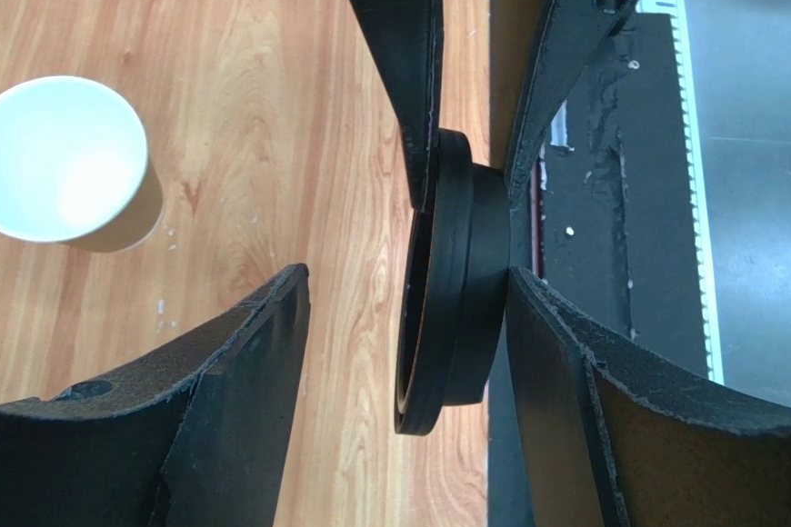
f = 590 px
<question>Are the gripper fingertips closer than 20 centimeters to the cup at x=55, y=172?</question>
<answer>no</answer>
